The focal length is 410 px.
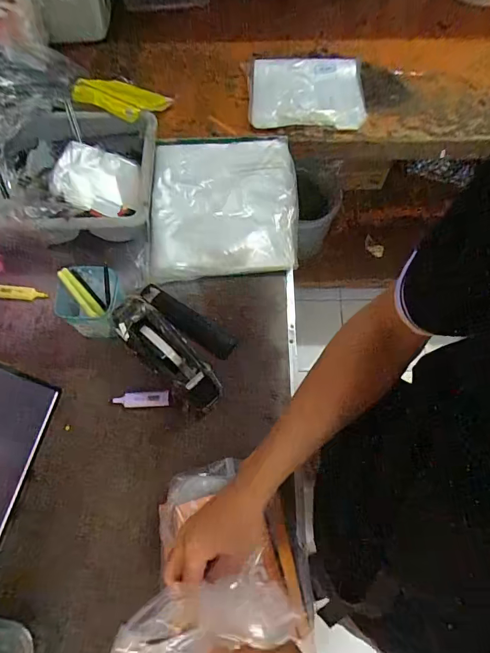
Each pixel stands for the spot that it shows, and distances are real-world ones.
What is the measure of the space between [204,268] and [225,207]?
14.4 cm

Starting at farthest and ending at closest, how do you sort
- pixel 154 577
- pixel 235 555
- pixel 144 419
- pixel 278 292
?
pixel 278 292, pixel 144 419, pixel 154 577, pixel 235 555

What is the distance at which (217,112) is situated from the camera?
3.564 ft

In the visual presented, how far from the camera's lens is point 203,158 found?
2.833 ft

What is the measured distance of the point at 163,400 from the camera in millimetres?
690

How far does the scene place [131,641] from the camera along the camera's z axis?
0.348 metres

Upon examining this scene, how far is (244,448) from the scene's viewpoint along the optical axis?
66.0cm

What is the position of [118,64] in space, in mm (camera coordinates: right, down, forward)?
(-344, -711, 1111)

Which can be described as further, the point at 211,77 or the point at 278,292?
the point at 211,77

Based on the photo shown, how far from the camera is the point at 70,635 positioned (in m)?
0.555

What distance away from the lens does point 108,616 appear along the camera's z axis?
56.6 centimetres

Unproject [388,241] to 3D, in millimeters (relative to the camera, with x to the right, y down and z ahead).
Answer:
(556, -329, 1591)

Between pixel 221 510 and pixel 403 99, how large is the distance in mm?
933

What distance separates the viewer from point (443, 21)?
1064mm

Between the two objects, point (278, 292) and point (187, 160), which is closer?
point (278, 292)

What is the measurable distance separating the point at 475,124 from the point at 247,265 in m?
0.605

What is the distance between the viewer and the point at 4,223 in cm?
70.7

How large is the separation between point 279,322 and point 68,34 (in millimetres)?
943

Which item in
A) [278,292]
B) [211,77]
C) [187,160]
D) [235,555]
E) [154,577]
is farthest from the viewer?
[211,77]

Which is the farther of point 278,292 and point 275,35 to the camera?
point 275,35

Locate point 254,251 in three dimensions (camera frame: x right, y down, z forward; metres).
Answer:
(0.017, -0.138, 0.754)

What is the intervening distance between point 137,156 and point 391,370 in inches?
29.52

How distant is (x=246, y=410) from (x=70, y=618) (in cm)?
37.6
